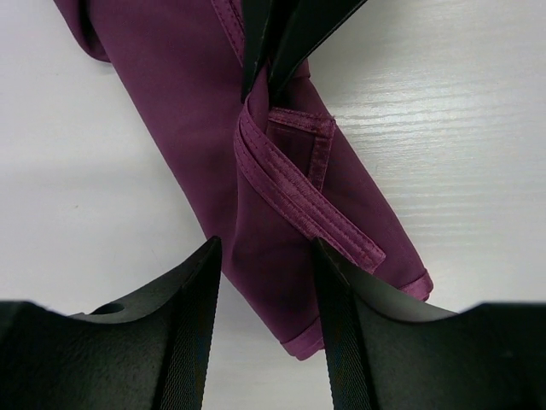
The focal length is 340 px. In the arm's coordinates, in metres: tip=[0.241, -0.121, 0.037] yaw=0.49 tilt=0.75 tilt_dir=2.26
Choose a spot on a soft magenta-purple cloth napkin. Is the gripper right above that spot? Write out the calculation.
Soft magenta-purple cloth napkin: at (271, 178)
Spot straight below the gripper: (276, 246)
Offset right in the picture ≈ -0.001 m
Offset up in the picture ≈ 0.031 m
Picture right, in the arm's axes = (cos(yaw), sin(yaw)) = (cos(0.49), sin(0.49)) = (0.882, 0.471)
Picture up, in the arm's axes = (-sin(yaw), cos(yaw)) = (-0.471, 0.882)
Move = offset right * picture right + offset up * picture up = -0.001 * (0.882, 0.471) + 0.031 * (-0.471, 0.882) = (-0.015, 0.027) m
Target = tip + move = (0.241, -0.121) + (-0.015, 0.027) = (0.226, -0.094) m
Length of the move = sqrt((-0.015)^2 + 0.027^2) = 0.031 m
Lined up (within 0.02 m)? 0.031 >= 0.02, so no
